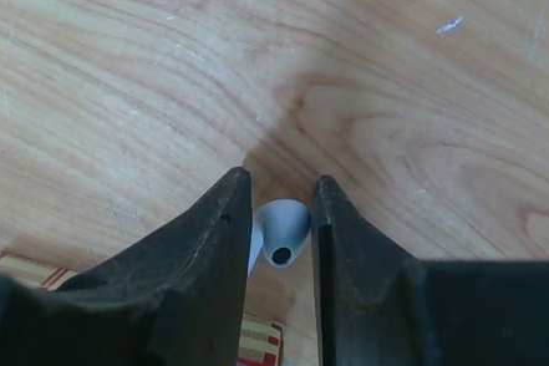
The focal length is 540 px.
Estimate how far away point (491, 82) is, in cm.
14.3
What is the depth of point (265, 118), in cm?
14.9
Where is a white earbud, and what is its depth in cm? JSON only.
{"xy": [281, 217], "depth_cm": 14.9}
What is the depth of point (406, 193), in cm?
15.0
